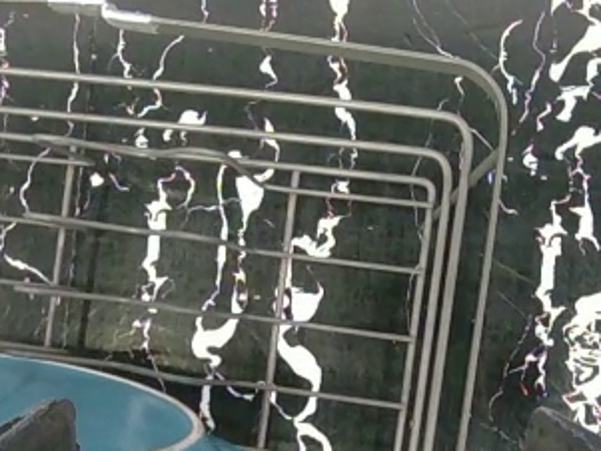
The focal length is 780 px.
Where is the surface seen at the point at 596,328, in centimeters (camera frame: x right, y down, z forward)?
(13.5, 4.7, 35.5)

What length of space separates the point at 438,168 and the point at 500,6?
8.3cm

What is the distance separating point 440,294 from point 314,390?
75 millimetres

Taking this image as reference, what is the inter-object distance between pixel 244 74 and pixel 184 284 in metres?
0.11

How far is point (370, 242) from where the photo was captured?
1.236ft

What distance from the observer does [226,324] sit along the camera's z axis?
0.38 meters

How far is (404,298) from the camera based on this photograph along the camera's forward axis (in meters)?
0.37

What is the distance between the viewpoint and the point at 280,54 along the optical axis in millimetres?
400

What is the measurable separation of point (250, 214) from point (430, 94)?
10.4 cm

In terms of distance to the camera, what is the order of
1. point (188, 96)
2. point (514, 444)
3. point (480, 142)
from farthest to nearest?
point (188, 96), point (480, 142), point (514, 444)

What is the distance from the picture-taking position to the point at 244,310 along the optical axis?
38.0 centimetres

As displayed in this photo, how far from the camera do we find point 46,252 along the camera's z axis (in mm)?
400

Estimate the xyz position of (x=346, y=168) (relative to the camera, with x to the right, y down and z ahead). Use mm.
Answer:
(22, -27, 385)

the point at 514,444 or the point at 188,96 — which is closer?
the point at 514,444

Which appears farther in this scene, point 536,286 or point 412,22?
point 412,22

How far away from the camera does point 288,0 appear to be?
403 mm

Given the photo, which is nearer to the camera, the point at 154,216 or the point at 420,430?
the point at 420,430

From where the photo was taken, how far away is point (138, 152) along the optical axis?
39.9cm

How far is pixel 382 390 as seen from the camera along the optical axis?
1.194ft

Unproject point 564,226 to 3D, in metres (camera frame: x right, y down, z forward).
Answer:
(0.122, 0.001, 0.365)

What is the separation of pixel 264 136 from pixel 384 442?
0.521 feet

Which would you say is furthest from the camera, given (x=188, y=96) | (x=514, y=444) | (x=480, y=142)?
(x=188, y=96)

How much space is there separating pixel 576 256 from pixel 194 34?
216 mm
